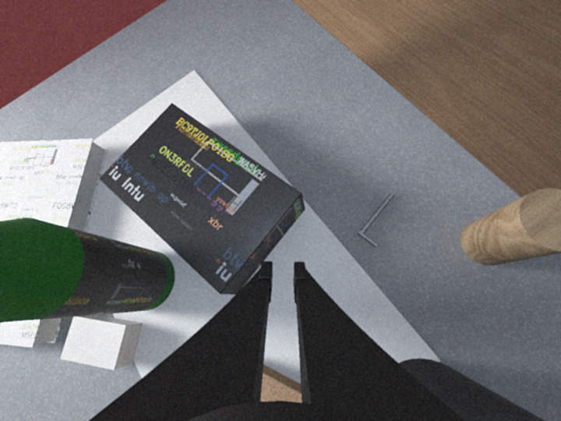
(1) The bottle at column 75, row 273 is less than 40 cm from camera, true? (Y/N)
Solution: Y
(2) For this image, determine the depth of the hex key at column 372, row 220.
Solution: 26.1 cm
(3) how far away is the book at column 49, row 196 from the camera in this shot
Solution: 30.2 cm
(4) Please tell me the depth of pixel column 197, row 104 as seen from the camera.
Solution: 34.0 cm
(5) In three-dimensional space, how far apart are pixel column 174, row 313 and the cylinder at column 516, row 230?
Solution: 28.6 cm
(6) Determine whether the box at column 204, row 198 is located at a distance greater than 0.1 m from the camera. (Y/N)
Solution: Y
